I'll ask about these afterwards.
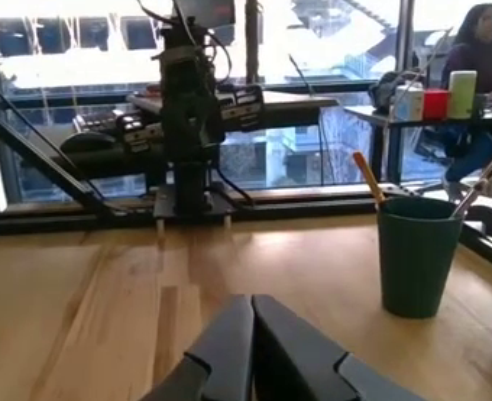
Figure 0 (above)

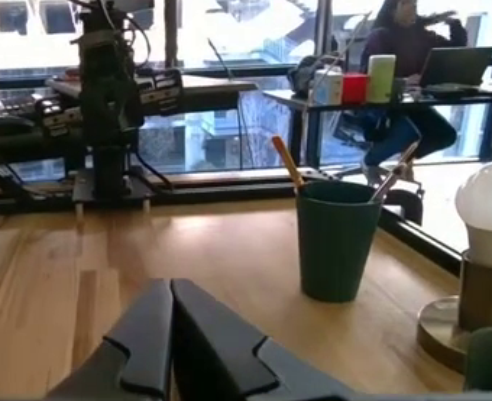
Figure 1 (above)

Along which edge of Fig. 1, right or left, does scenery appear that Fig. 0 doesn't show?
right
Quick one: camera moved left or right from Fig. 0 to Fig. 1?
right
